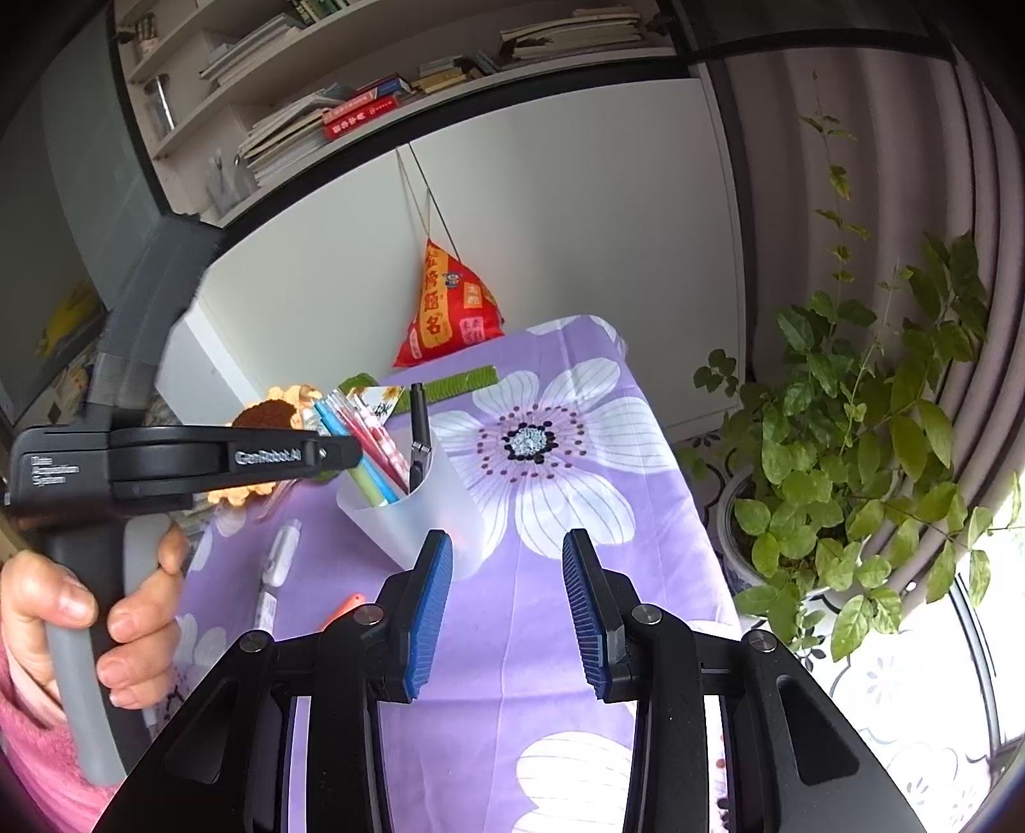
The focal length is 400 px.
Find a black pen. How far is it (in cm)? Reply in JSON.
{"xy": [418, 403], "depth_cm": 23.1}
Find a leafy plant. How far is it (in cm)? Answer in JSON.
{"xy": [849, 446], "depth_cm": 33.8}
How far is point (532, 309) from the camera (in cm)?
69.9
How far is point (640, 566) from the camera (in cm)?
23.1
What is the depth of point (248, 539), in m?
0.383
